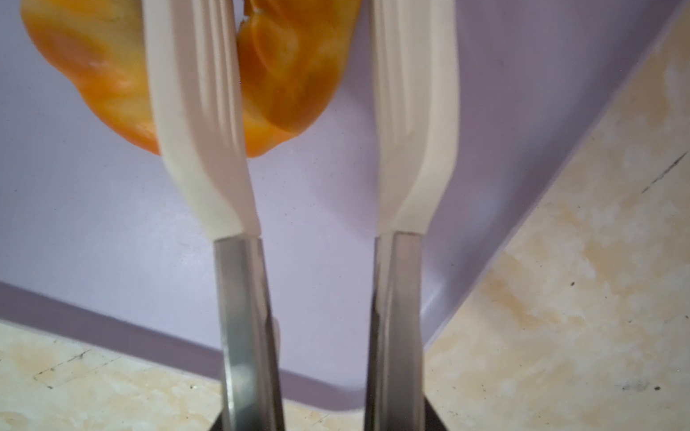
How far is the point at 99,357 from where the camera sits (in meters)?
0.16

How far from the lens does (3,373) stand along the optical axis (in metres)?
0.15

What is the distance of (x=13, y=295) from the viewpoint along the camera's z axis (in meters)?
0.13

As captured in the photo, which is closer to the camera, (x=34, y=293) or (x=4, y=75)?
(x=4, y=75)

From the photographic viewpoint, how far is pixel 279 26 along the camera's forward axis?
85 millimetres

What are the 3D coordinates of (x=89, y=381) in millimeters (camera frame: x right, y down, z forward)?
(-151, 92, 165)

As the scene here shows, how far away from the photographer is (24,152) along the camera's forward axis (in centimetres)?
11.1

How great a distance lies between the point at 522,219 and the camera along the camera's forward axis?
0.15m

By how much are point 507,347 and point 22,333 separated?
11.07 inches

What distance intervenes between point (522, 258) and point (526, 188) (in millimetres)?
44

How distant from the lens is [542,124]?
0.460 ft

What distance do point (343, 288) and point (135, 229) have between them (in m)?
0.10

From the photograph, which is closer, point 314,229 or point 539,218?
point 314,229

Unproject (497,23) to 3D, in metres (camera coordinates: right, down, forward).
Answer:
(0.058, -0.070, 0.120)

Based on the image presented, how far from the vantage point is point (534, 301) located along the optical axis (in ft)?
0.62

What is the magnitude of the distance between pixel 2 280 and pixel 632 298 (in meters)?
0.35

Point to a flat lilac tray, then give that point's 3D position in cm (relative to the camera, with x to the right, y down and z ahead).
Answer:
[27,182], at (-13.5, -1.3, 11.5)

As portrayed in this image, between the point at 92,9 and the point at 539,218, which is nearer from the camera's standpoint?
the point at 92,9
